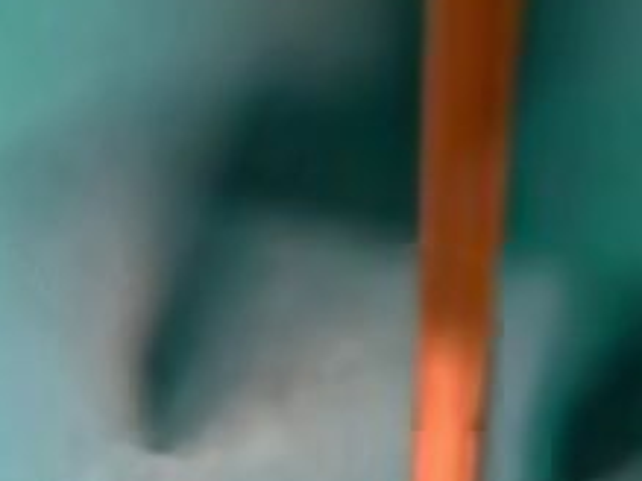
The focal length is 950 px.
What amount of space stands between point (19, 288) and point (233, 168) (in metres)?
0.029

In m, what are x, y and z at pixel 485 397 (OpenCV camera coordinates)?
(0.017, 0.016, 0.101)

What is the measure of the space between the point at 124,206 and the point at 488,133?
0.038 metres

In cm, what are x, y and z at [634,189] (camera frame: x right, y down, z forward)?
(2.9, -0.5, 8.9)

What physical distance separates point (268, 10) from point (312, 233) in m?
0.023

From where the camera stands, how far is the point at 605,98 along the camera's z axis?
0.086 metres

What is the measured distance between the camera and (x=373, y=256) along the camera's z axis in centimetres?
9.7

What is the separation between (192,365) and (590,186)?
0.047 m

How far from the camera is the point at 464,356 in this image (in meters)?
0.097

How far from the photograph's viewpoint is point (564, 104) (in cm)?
8.6

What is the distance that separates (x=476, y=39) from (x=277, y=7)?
0.018 meters

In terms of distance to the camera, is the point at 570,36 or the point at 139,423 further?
the point at 139,423

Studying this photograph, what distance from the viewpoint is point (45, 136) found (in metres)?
0.095

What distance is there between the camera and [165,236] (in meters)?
0.099

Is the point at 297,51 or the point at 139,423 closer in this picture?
the point at 297,51

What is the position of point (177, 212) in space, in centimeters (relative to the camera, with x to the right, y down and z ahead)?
(-1.5, -0.3, 9.7)

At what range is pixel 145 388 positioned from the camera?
0.353 ft

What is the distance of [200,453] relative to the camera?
11.1 centimetres

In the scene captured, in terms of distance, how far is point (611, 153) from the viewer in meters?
0.088

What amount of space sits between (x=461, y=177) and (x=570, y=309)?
0.019 metres

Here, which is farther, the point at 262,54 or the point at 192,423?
the point at 192,423
